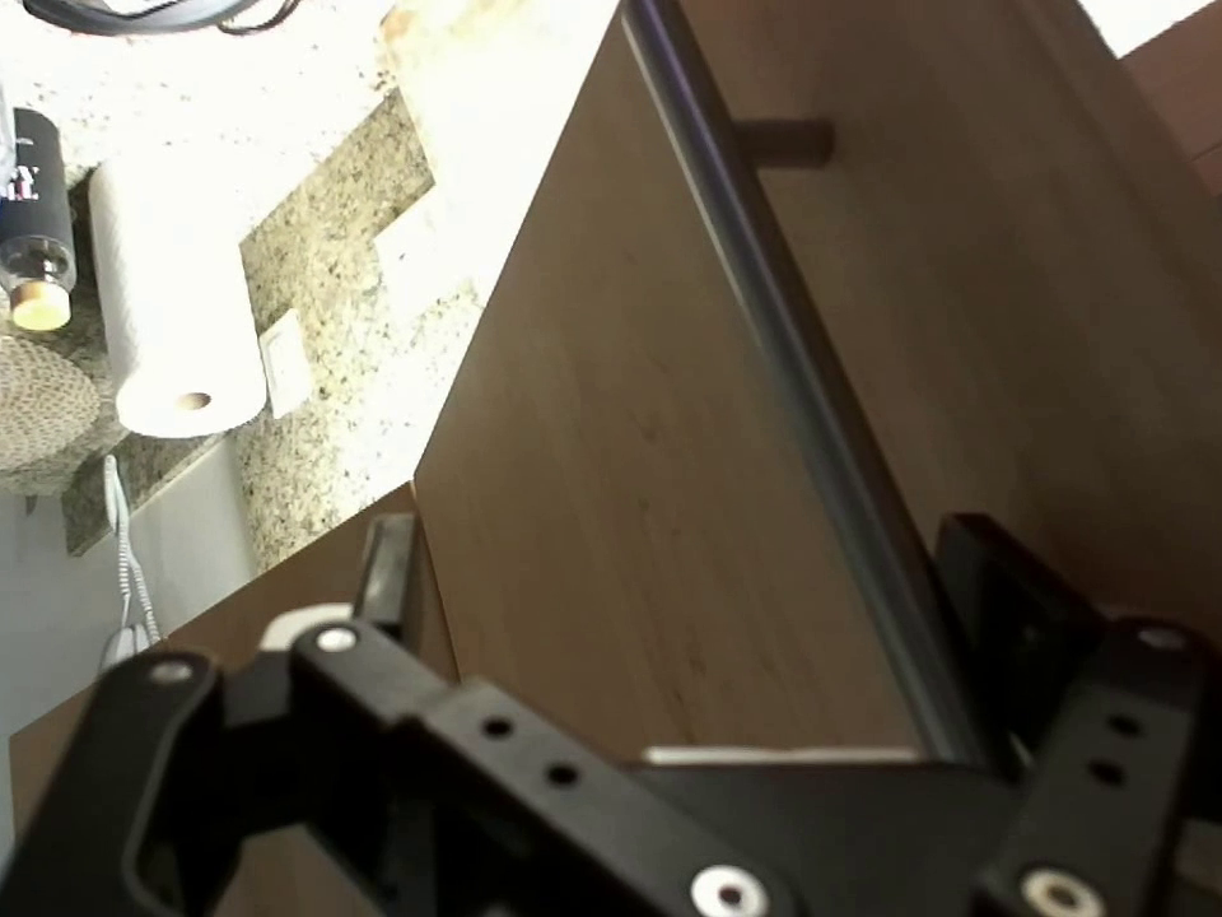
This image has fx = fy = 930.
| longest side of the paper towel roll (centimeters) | 32.0 |
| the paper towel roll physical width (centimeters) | 15.1 |
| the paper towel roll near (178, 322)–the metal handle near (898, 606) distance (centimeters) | 94.0 |
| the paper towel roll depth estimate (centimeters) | 97.4 |
